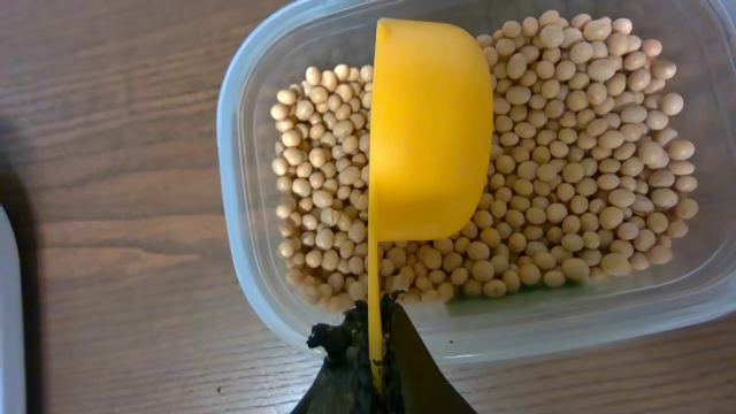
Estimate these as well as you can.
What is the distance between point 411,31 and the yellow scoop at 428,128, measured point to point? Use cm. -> 2.7cm
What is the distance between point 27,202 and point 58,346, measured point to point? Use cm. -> 8.1cm
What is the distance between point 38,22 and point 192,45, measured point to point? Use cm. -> 9.8cm
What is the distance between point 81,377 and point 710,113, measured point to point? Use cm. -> 29.1cm
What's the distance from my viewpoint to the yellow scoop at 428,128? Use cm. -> 9.8cm
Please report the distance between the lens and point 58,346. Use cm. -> 19.6cm
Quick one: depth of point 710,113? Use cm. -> 11.2cm
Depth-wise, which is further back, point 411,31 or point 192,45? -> point 192,45
